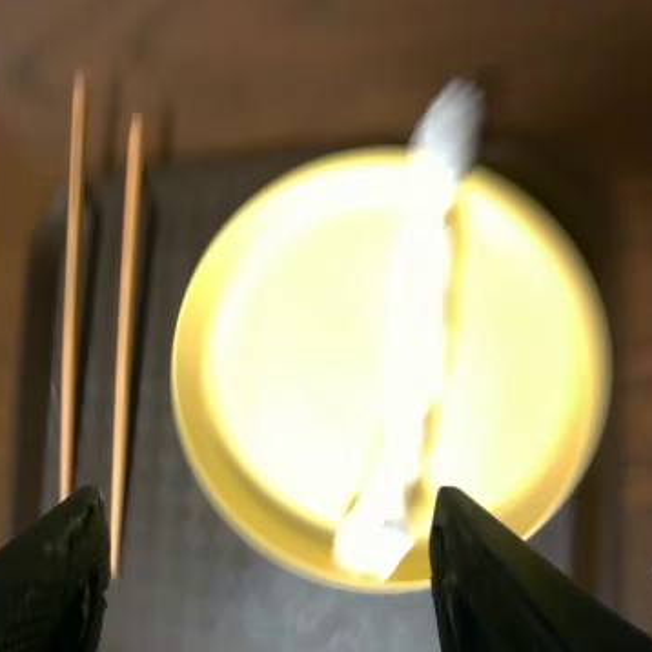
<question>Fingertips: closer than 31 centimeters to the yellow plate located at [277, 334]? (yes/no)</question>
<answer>yes</answer>
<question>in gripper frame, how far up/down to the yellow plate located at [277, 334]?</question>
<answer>5.4 centimeters down</answer>
